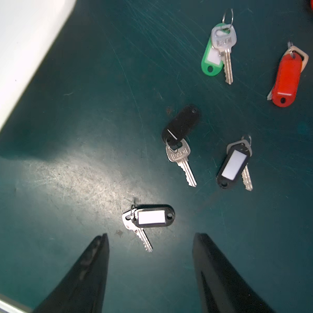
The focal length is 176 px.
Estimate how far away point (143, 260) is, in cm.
20.9
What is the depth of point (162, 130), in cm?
19.2
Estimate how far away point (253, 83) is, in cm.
18.5
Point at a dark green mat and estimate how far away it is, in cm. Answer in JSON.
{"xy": [60, 176], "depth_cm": 20.2}
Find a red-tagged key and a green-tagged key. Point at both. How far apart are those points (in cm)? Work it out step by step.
Red-tagged key: pixel (287, 78), depth ≈ 17.6 cm
Green-tagged key: pixel (215, 53), depth ≈ 18.1 cm
Offset in the image plane ≈ 7.5 cm
Depth offset = 18.1 − 17.6 = 0.5 cm
Distance = √(offset in the image plane² + depth offset²) = √(7.5² + 0.5²) = 7.5 cm
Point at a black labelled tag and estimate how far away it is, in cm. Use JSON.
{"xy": [151, 218], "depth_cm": 20.0}
